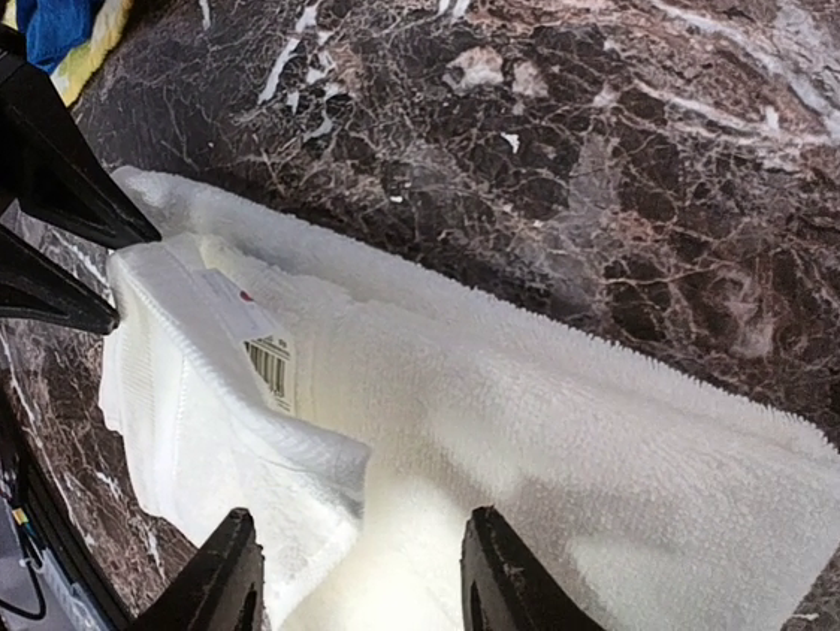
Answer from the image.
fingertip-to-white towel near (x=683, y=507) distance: 7 cm
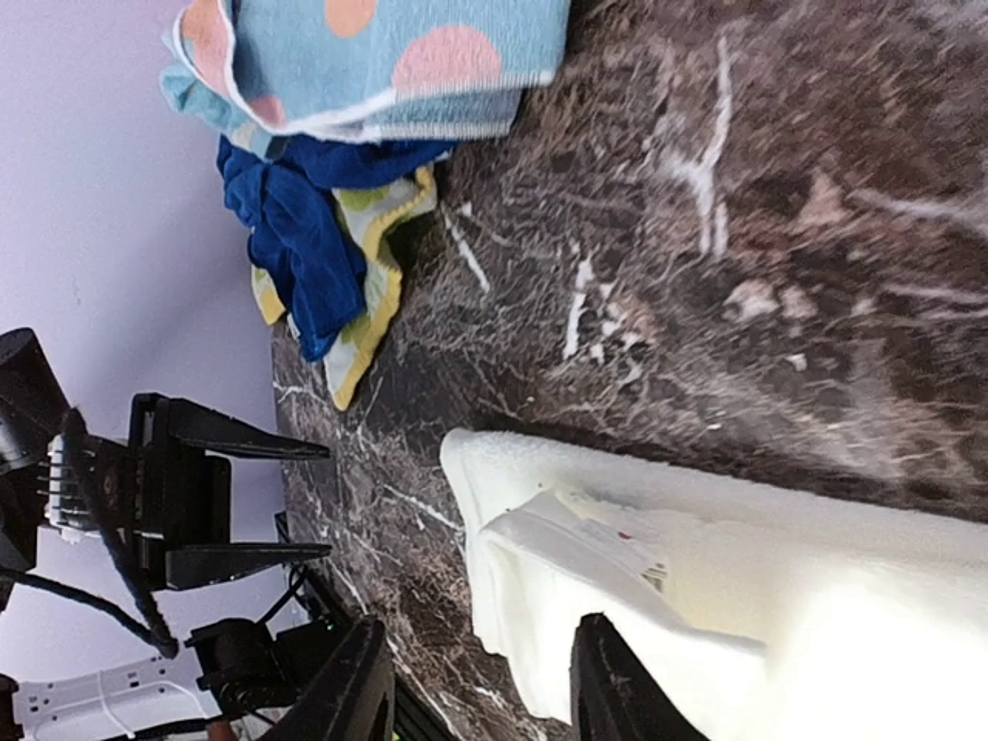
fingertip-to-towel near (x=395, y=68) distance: 20 cm
